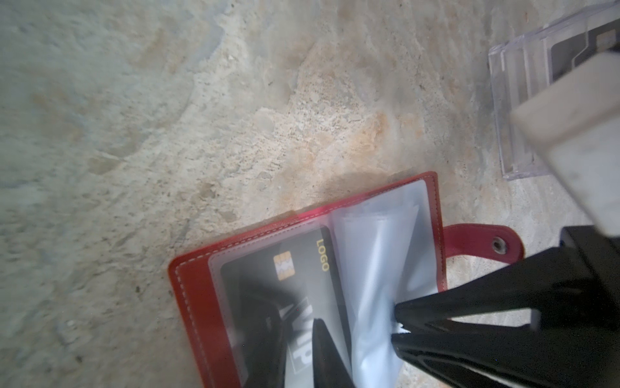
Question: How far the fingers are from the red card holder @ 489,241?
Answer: 11.6cm.

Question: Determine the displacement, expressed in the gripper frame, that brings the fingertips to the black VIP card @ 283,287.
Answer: Left: 0.7cm, up: 1.0cm, forward: 1.3cm.

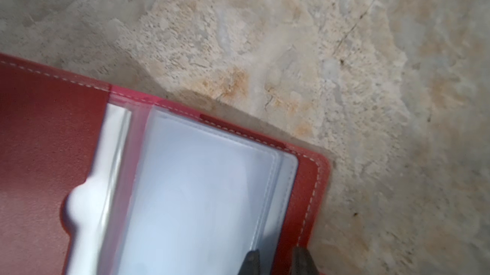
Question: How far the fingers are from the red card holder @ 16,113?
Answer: 12.2cm.

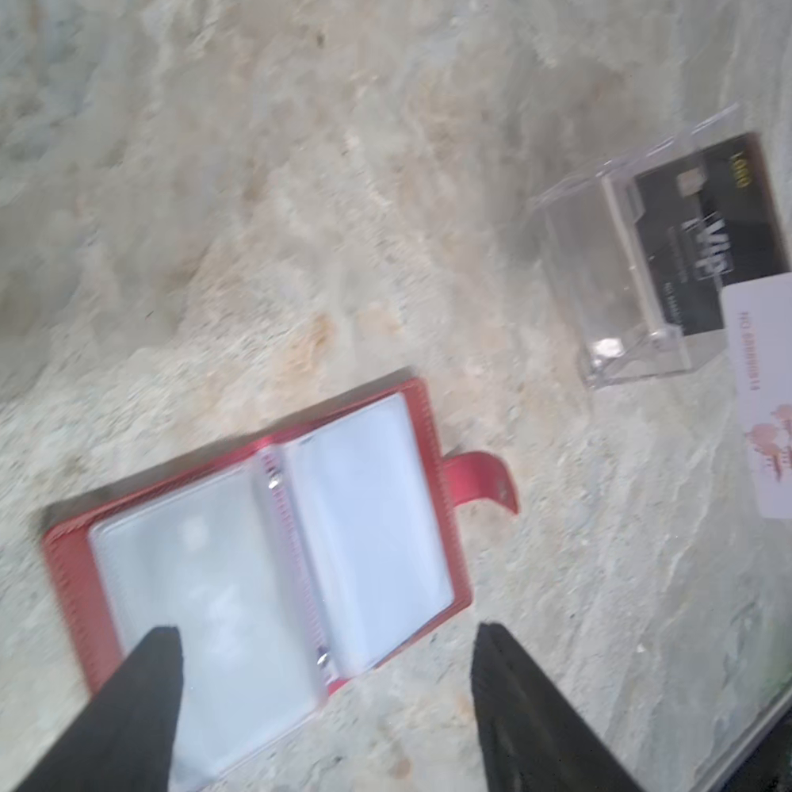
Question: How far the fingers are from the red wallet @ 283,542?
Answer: 11.2cm.

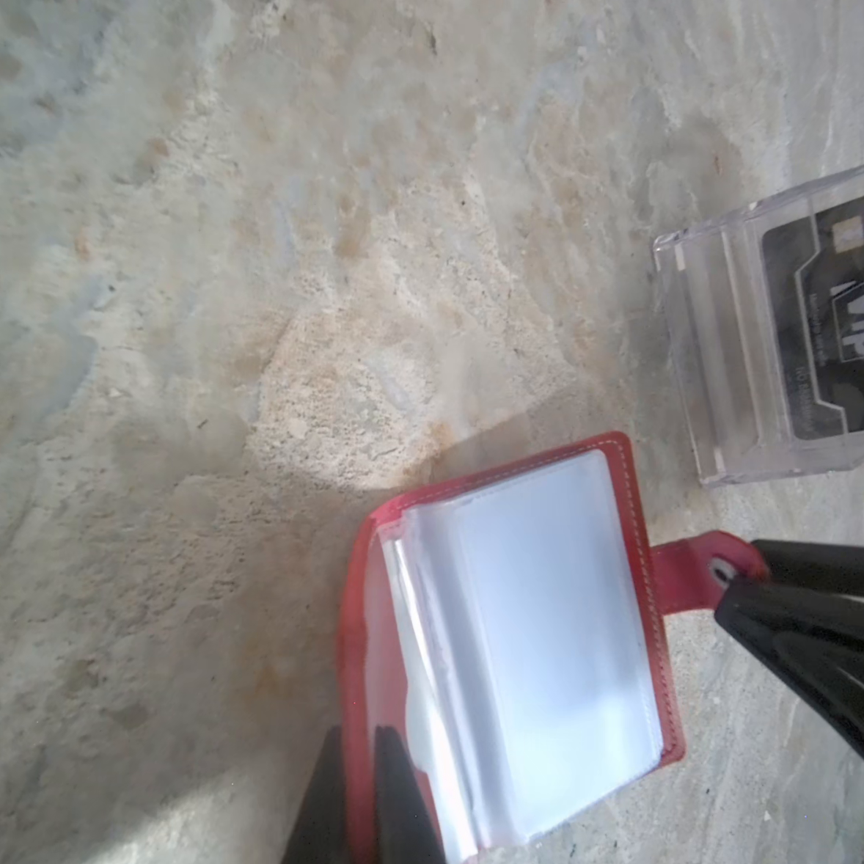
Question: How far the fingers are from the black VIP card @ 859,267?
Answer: 25.3cm.

